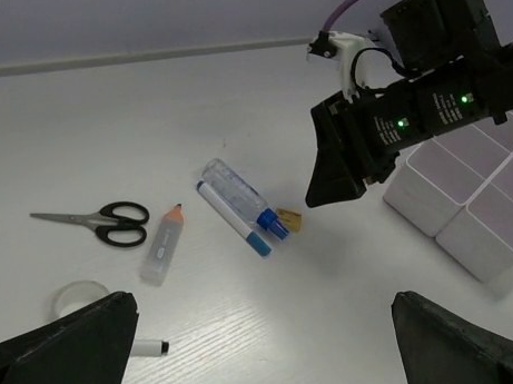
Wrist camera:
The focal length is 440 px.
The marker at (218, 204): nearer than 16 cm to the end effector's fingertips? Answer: No.
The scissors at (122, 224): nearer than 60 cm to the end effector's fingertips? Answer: Yes.
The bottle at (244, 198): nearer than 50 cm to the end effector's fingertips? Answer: Yes.
